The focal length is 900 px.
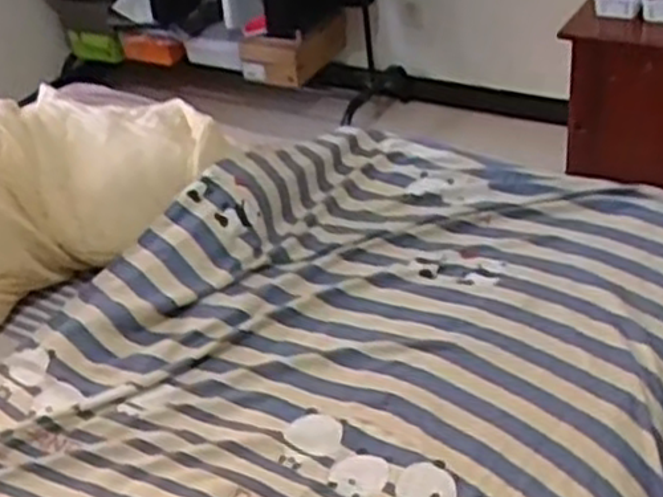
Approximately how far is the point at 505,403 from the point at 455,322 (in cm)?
18.2

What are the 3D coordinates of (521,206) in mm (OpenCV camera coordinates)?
(357, -80, 1686)

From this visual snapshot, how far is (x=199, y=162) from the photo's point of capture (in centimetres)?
176.5

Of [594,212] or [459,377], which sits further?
[594,212]

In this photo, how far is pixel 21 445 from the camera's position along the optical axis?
1369 mm

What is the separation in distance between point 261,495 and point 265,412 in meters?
0.151

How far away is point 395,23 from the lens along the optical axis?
2.547 meters

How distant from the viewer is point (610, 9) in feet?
6.626

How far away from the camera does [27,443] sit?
1.371m

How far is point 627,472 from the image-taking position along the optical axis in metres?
1.228

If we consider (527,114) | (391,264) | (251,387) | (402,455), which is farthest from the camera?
(527,114)

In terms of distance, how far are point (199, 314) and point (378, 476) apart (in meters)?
0.464

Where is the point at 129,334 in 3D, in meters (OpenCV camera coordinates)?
(-0.338, 0.144, 1.520)

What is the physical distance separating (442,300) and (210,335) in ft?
1.288

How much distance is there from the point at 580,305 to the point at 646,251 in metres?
0.174

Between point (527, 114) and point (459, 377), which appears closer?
point (459, 377)

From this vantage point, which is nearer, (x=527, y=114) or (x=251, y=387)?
(x=251, y=387)

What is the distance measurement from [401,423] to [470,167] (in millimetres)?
649

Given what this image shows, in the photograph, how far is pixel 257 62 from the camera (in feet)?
8.885

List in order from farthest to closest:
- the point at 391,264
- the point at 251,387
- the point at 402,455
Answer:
the point at 391,264, the point at 251,387, the point at 402,455

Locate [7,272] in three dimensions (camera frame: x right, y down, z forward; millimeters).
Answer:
(-575, 42, 1619)

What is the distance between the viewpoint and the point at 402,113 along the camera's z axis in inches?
106.38

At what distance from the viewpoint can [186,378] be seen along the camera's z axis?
1443 mm
